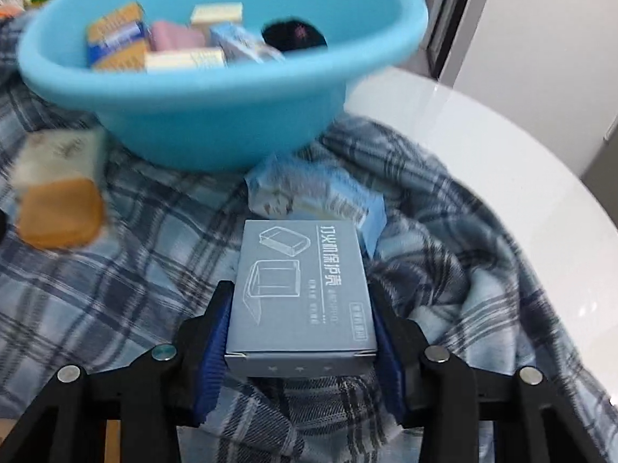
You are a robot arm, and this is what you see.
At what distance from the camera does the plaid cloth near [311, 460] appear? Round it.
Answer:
12 cm
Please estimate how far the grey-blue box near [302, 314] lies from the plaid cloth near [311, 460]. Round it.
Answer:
8 cm
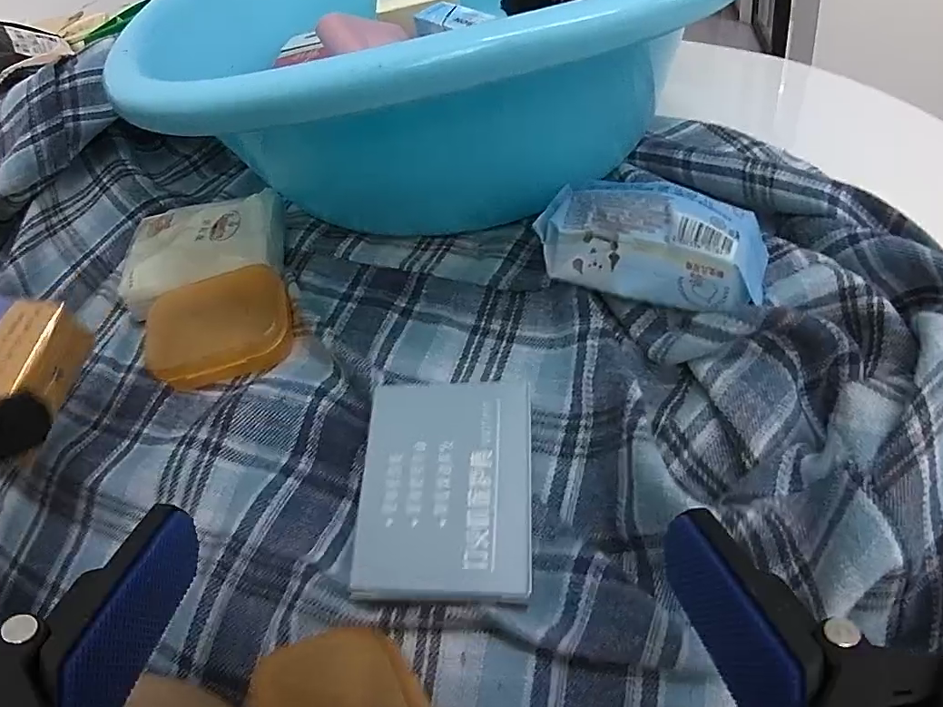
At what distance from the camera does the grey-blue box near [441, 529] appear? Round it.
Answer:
14 cm
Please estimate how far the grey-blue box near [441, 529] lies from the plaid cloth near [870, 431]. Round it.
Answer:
12 cm
